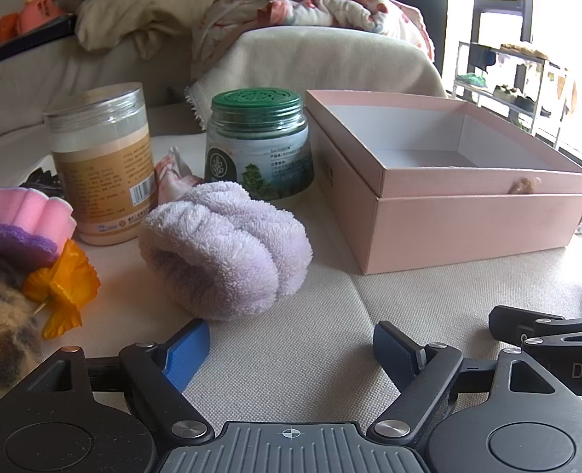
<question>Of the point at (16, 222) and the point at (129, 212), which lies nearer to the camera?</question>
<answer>the point at (16, 222)</answer>
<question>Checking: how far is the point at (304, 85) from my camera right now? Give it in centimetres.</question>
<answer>38.9 cm</answer>
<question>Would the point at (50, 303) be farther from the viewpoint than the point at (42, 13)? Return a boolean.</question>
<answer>false</answer>
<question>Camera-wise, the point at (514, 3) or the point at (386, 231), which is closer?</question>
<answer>the point at (386, 231)</answer>
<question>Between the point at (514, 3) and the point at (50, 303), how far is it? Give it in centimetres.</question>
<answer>272.1 cm</answer>
